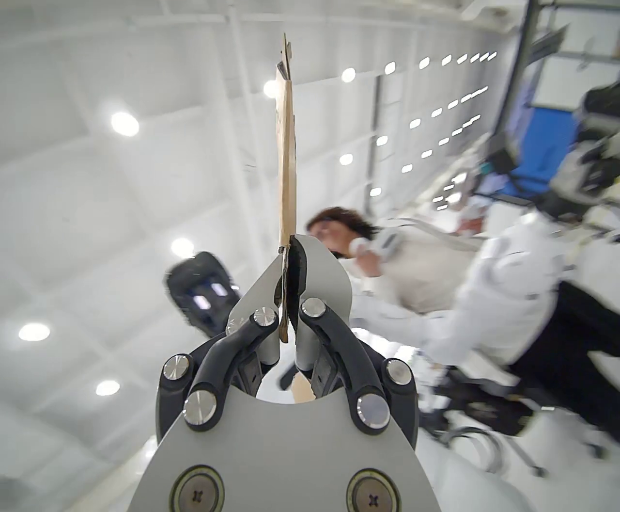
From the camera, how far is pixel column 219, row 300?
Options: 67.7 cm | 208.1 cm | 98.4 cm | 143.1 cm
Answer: 67.7 cm
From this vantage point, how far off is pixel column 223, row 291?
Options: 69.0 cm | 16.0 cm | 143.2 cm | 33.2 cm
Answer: 69.0 cm
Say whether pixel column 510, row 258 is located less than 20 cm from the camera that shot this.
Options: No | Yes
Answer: No
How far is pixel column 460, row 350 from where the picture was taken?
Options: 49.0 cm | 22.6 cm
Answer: 49.0 cm
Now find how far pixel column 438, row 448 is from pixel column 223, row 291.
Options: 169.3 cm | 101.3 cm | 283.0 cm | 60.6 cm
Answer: 60.6 cm
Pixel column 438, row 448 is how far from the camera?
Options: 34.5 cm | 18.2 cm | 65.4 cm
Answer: 34.5 cm
